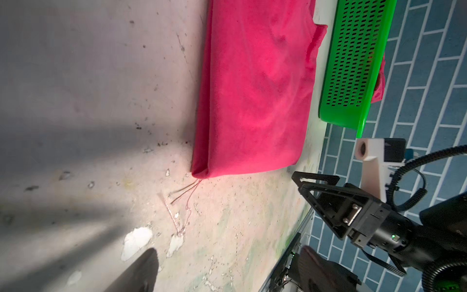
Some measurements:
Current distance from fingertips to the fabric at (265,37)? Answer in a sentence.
The separation between the fingertips and the fabric at (265,37) measures 165 mm.

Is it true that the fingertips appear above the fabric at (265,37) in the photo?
No.

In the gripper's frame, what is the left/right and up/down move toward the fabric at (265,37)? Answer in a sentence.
To center the fabric at (265,37) on the tool axis, the gripper moves 36 mm right and 113 mm up.

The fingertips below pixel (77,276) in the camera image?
No.

